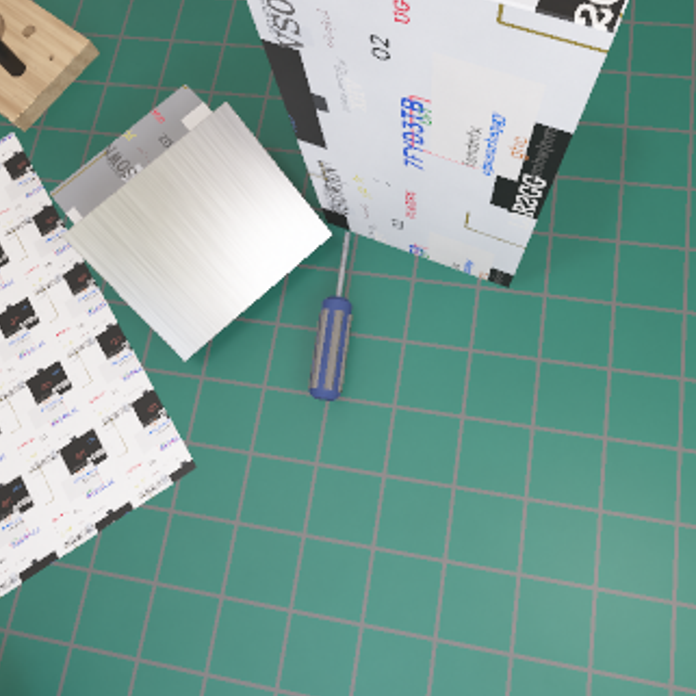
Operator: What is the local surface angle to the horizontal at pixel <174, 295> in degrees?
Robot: approximately 34 deg
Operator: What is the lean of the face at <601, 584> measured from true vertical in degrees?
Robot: approximately 90 deg
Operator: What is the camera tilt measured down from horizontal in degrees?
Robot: approximately 75 deg
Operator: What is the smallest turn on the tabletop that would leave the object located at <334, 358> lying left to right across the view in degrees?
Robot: approximately 82 deg
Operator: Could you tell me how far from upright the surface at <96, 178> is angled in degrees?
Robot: approximately 90 deg
